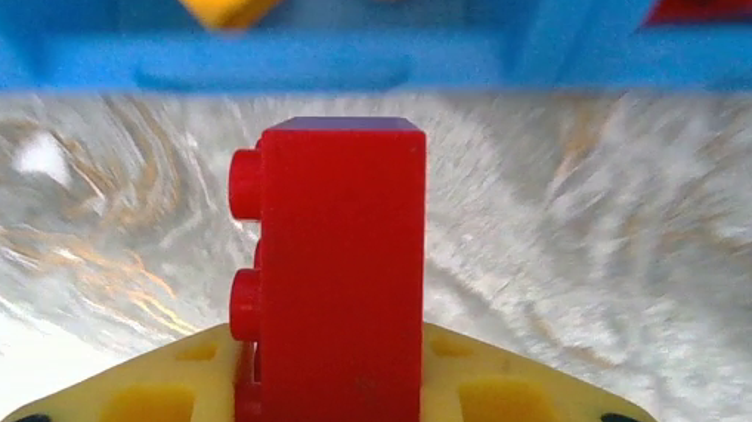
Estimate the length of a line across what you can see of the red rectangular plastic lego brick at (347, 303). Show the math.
Actual span: about 2.3 cm
Endpoints: (232, 303), (421, 303)
Span in the image = 421 - 232 = 189 px
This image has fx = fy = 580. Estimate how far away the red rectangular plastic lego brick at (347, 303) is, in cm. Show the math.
Depth = focal length * actual span / span in the image = 580 * 2.3 / 189 = 7.1 cm
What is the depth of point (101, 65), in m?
0.16
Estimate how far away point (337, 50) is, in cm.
15.6
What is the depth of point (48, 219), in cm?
21.8
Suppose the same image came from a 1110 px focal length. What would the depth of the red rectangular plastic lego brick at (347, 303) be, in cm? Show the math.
Depth = focal length * actual span / span in the image = 1110 * 2.3 / 189 = 13.5 cm
